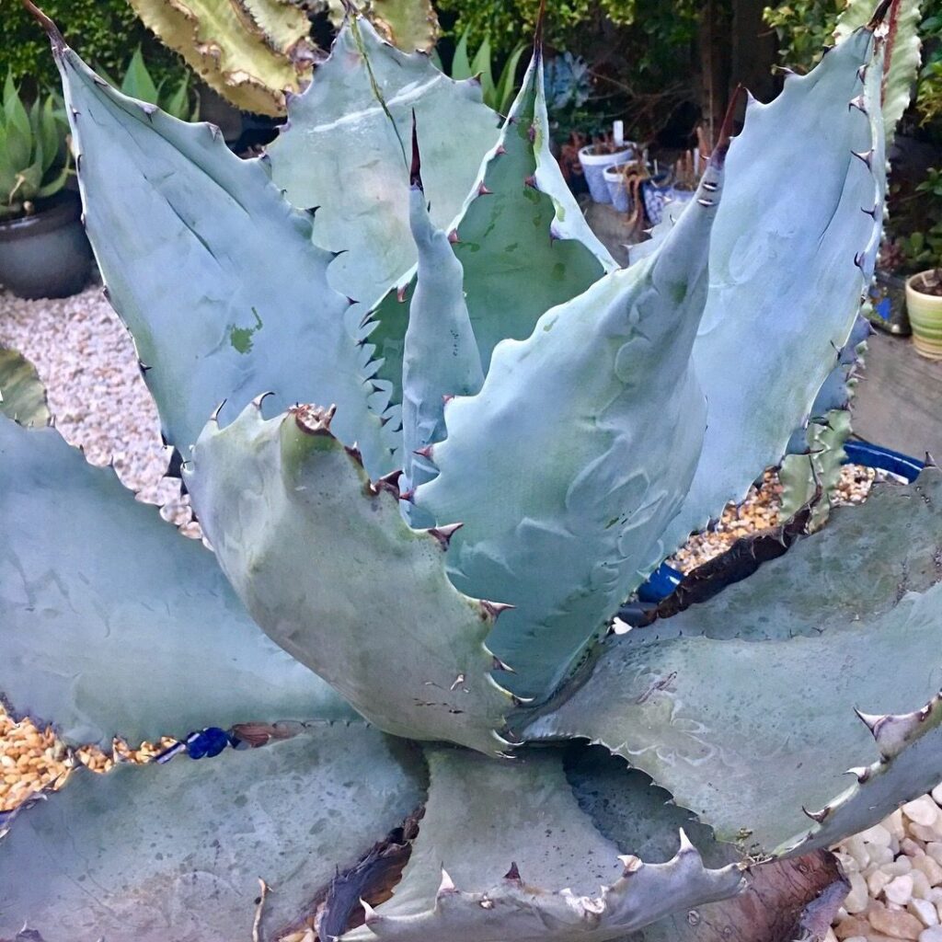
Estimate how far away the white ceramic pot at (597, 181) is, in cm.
328.5
